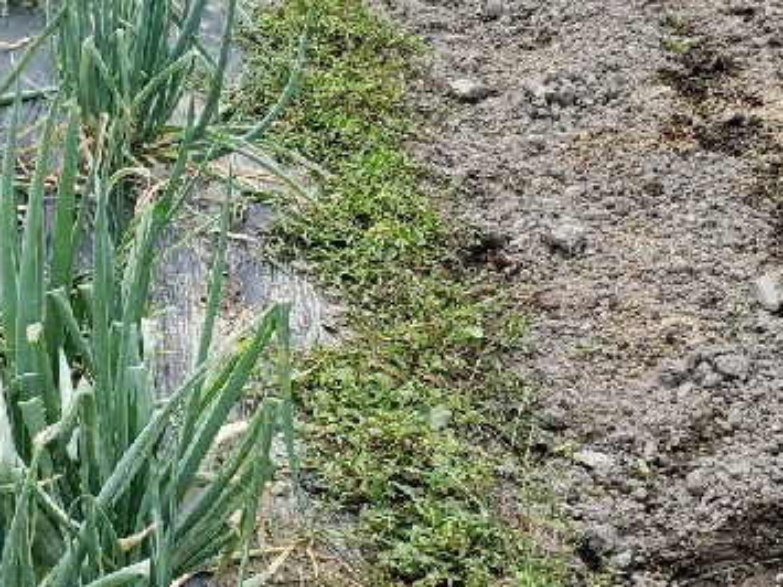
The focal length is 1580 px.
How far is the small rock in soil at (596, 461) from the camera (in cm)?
222.5
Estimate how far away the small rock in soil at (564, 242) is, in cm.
266.8
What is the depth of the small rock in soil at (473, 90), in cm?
309.4
